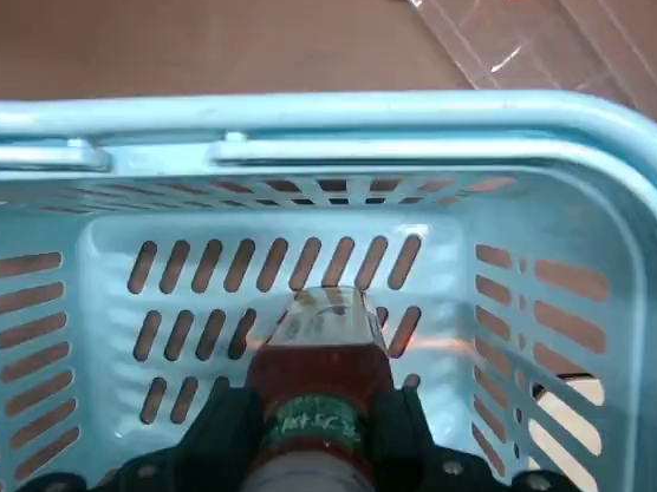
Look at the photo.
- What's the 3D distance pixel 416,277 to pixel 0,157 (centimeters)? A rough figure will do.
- 23 cm.
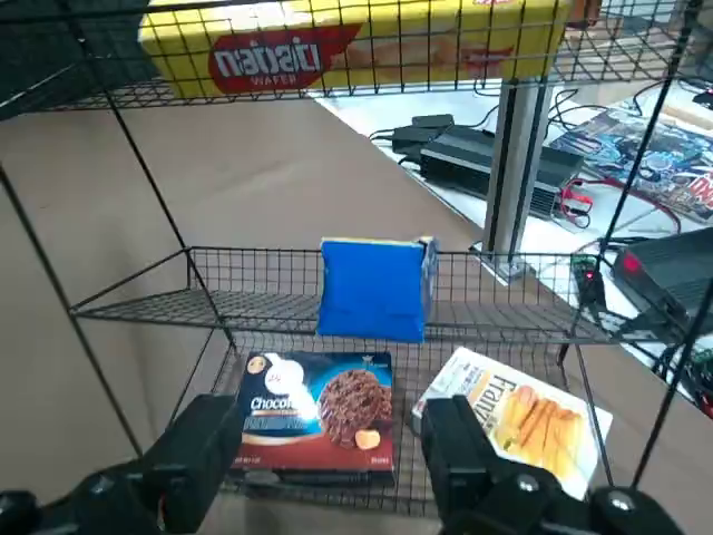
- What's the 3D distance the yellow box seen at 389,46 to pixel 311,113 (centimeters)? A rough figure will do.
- 90 cm.
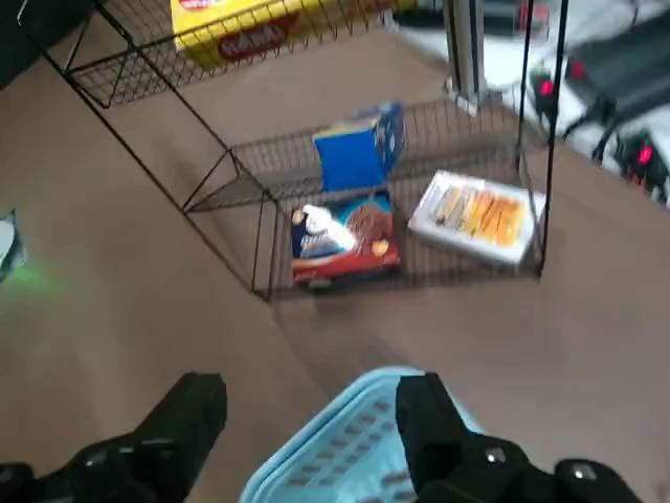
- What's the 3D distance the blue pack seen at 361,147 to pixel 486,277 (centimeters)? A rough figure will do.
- 30 cm.
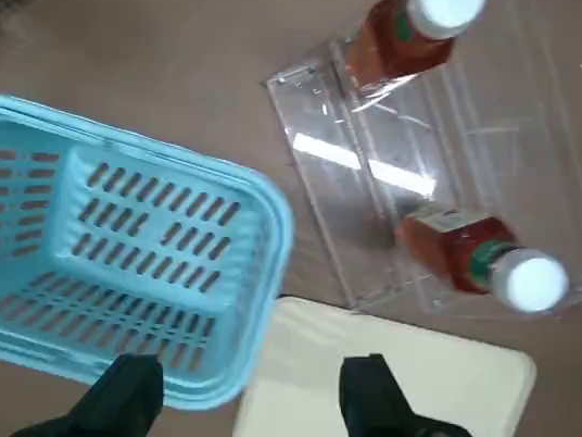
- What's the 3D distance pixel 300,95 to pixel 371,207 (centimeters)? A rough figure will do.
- 17 cm.
